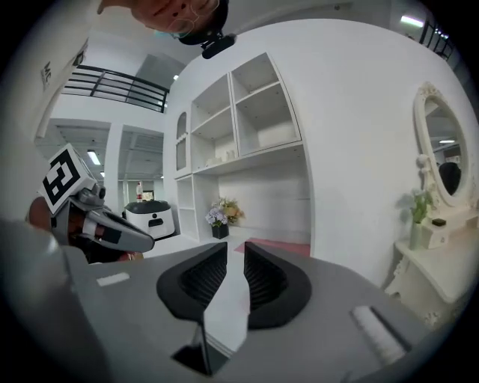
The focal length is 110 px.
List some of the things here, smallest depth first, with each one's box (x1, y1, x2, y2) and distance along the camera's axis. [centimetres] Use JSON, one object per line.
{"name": "red placemat", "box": [234, 238, 311, 257], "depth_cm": 49.3}
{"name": "white shelf cabinet", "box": [177, 53, 305, 241], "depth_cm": 59.0}
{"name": "flower bouquet in pot", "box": [206, 197, 244, 239], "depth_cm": 74.3}
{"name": "white rice cooker", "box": [125, 200, 175, 239], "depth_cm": 98.1}

